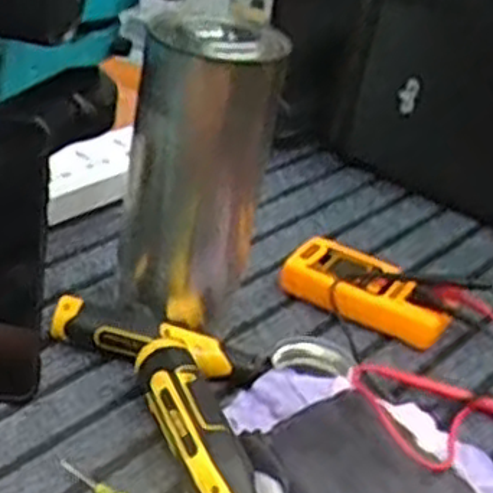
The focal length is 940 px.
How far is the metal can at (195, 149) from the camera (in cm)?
59.9
